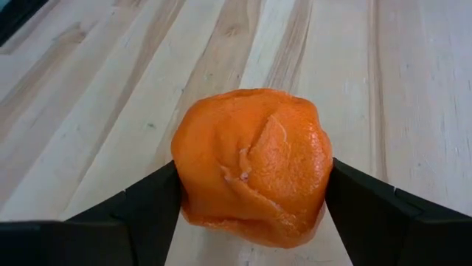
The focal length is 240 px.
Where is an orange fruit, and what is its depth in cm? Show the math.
Position in the image: (251, 145)
Edges: (171, 148), (327, 178)
Apparent span = sqrt((327 - 171)^2 + (178 - 148)^2) = 159 px
True span: about 6.0 cm
Distance from the camera = focal length * true span / apparent span = 240 * 6.0 / 159 = 9.1 cm
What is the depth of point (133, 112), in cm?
18.7
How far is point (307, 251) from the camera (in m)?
0.123
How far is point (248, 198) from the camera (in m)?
0.086
